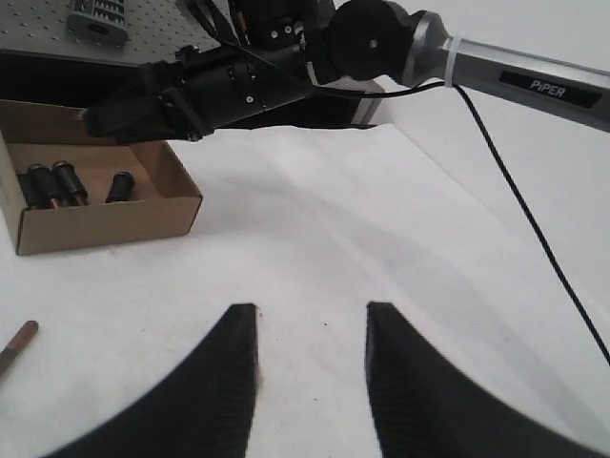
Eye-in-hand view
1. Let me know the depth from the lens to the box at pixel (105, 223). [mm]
approximately 396 millimeters
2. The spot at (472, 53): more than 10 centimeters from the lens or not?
yes
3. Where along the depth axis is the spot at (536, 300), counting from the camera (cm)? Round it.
approximately 67 centimeters
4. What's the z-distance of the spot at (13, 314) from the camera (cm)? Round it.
approximately 33 centimeters
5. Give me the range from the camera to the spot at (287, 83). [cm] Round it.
approximately 39 centimeters
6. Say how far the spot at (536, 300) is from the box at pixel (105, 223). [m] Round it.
approximately 0.58 meters
